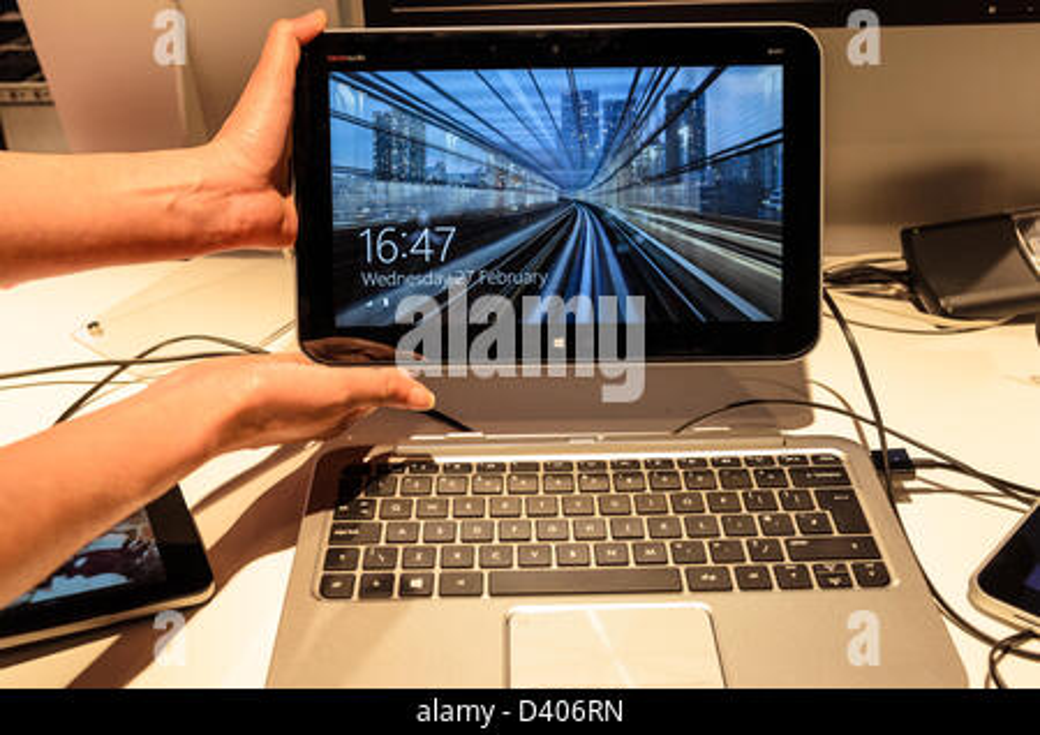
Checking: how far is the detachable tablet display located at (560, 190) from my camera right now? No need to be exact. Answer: About 606 millimetres.
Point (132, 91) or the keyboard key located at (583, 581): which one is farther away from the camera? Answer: Point (132, 91) is the farther one.
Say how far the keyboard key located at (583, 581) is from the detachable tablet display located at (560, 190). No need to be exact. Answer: I'd say 227 millimetres.
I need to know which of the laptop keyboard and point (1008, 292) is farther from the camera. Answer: I think point (1008, 292).
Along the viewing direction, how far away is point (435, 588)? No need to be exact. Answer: Close to 499 millimetres.
